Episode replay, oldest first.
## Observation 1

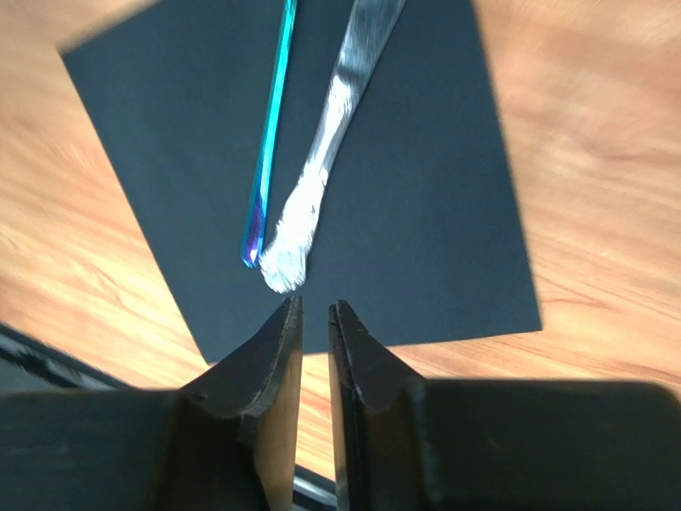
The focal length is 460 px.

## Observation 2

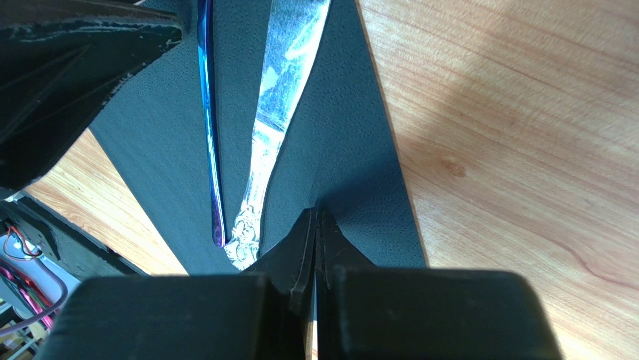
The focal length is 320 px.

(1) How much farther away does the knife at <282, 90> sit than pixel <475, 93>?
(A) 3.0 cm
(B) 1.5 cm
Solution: A
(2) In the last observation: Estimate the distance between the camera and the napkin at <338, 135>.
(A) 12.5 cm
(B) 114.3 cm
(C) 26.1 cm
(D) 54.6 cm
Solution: A
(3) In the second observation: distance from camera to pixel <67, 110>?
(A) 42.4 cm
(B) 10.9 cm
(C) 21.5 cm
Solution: B
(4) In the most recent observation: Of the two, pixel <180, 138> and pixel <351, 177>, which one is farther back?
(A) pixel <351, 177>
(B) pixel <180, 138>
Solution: B
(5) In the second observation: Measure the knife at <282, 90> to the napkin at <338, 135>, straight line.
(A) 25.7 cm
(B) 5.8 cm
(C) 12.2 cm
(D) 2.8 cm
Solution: D
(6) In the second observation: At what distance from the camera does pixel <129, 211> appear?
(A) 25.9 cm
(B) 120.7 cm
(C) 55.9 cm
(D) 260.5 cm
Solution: A
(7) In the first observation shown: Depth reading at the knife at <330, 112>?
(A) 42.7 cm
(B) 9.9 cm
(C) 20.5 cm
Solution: C
